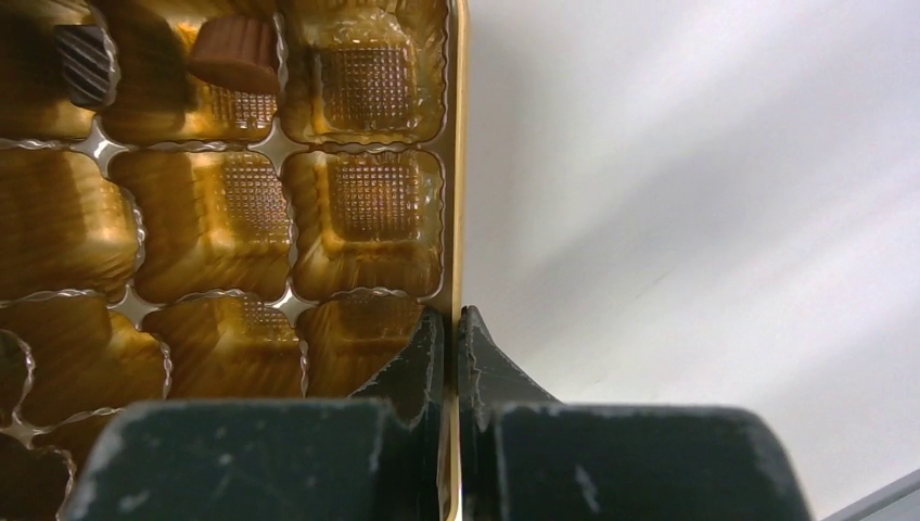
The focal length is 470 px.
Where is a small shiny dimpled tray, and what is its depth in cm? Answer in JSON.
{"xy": [231, 249], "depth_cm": 16.7}
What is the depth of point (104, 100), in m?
0.143
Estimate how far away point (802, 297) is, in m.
0.205
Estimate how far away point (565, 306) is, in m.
0.200
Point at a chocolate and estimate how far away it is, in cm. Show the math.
Location: (234, 59)
Edges: (191, 54), (276, 54)
Size in the image = 276 - 191 = 85 px
Actual size: about 2.5 cm
Distance = focal length * actual size / size in the image = 470 * 2.5 / 85 = 13.8 cm
